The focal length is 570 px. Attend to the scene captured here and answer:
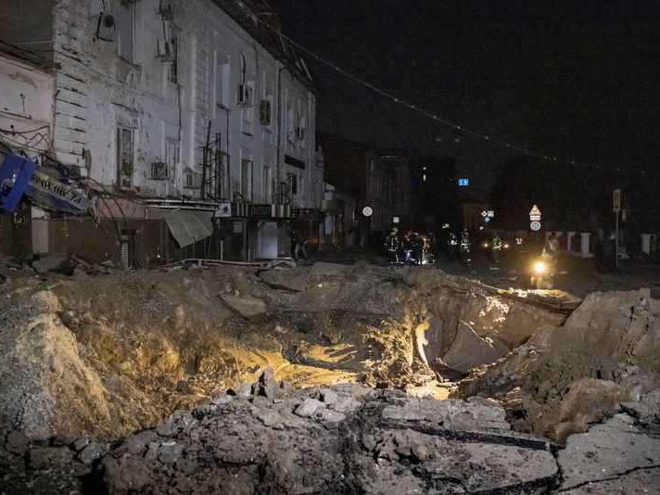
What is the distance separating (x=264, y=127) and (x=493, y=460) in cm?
2322

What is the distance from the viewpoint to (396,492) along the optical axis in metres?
5.17

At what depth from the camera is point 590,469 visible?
5353mm

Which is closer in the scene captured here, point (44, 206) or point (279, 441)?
point (279, 441)

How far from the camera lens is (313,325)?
13.7 metres

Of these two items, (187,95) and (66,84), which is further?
(187,95)

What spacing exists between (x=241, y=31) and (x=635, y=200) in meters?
25.8

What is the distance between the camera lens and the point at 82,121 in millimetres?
13911

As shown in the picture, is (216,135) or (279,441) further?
(216,135)

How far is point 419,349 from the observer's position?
12.8 meters

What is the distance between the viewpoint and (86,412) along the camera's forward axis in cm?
667

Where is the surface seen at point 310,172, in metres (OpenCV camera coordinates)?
(-1.24, -4.61, 34.95)

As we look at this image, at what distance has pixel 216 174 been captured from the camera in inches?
837

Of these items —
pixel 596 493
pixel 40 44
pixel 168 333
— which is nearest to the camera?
pixel 596 493

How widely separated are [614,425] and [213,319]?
8.29 metres

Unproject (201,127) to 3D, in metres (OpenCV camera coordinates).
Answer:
(-4.62, -4.32, 20.29)

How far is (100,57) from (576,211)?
31.1 meters

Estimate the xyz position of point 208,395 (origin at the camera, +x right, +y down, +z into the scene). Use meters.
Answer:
(-1.97, 2.39, 9.10)

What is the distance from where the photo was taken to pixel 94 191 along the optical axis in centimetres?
1395

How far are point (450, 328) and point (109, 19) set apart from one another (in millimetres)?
11355

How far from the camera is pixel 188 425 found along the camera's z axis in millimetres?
6290

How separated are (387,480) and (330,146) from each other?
45.4m

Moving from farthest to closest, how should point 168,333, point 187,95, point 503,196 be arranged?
point 503,196 → point 187,95 → point 168,333
